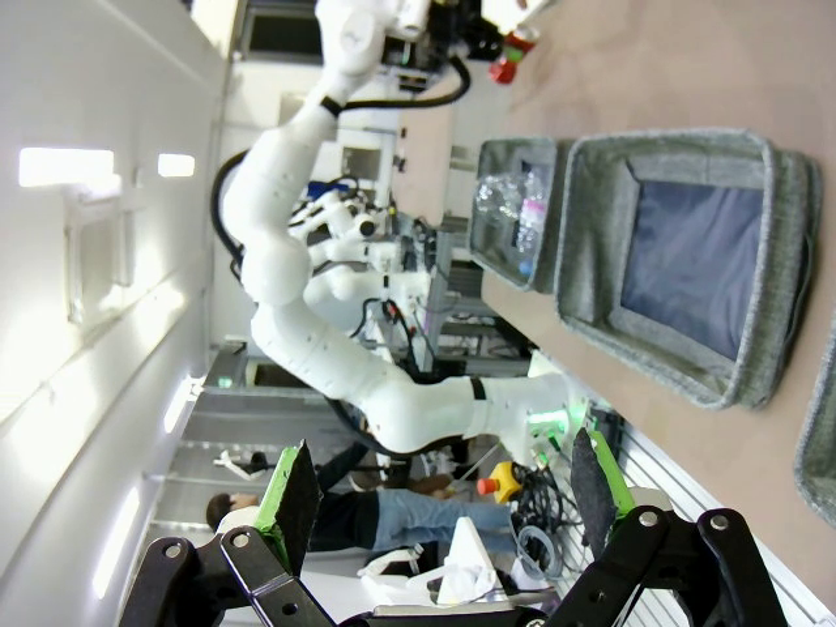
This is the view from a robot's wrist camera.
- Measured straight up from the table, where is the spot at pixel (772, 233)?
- Its height is 6.8 cm.
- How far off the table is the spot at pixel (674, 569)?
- Its height is 29.5 cm.
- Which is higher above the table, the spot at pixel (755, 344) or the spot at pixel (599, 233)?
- The spot at pixel (755, 344) is higher.
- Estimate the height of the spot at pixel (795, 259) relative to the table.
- Its height is 3.7 cm.
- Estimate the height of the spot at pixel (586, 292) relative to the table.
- Its height is 4.9 cm.
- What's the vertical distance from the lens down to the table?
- The camera is at 37.3 cm.
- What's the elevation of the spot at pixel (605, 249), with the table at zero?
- It's 2.7 cm up.
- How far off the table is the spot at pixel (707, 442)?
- It's 0.0 cm up.
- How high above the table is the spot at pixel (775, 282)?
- Its height is 5.1 cm.
